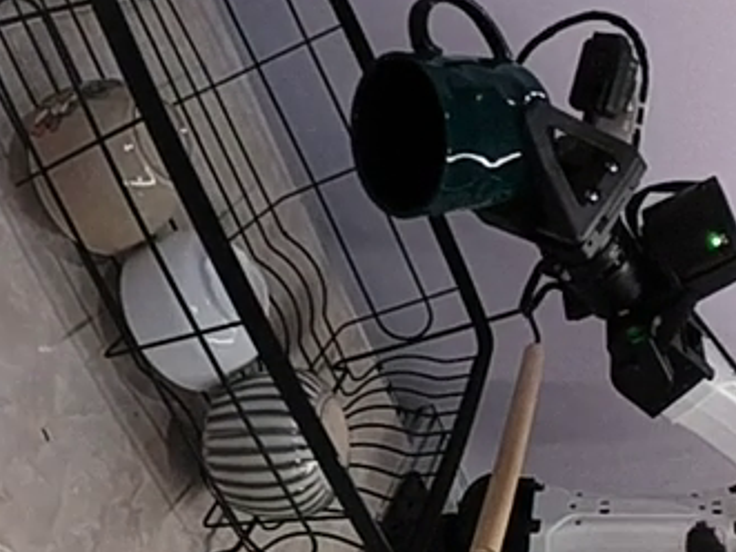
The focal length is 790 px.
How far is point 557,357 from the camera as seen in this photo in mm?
846

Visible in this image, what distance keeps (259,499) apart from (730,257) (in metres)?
0.334

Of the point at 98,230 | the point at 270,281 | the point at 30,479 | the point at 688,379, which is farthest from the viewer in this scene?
the point at 270,281

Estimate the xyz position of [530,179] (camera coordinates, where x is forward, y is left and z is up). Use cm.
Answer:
(42.1, -8.9, 5.2)

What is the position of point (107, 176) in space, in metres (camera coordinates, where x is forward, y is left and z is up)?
(0.433, 0.150, 0.057)

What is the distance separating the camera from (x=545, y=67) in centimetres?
74.0

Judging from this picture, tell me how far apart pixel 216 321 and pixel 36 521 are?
0.163 m

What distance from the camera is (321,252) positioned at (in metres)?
0.764

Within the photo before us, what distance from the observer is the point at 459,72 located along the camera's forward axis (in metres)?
0.394

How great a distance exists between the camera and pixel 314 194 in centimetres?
78.3

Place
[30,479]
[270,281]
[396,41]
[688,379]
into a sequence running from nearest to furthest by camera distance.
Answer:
1. [30,479]
2. [688,379]
3. [270,281]
4. [396,41]

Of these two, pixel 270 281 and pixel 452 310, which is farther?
pixel 452 310

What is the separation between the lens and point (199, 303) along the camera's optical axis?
0.469 m

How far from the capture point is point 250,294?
38.5cm

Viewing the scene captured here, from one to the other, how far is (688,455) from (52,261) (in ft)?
2.328

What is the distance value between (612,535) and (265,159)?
478 mm

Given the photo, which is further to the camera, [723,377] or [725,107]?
[725,107]

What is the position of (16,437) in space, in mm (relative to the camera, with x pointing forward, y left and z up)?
(406, 196, -93)

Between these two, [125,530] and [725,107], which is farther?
[725,107]

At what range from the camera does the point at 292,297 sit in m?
0.653

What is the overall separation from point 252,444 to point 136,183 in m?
0.169

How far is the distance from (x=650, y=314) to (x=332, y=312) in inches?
13.13

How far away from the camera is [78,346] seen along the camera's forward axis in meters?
0.470
